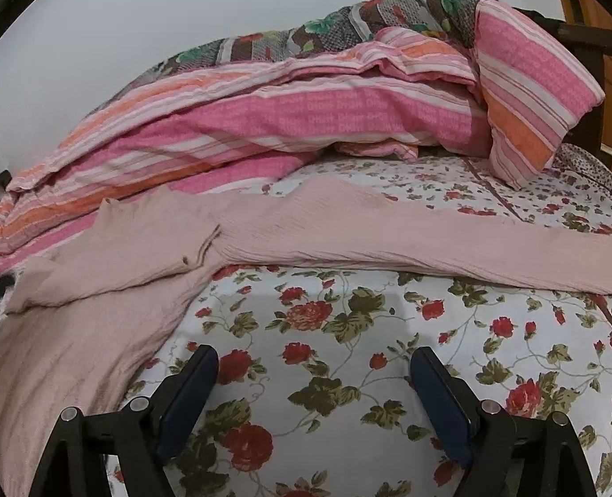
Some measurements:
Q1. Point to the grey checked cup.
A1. grey checked cup not found

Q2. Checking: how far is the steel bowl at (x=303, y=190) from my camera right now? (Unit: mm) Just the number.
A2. no steel bowl in view

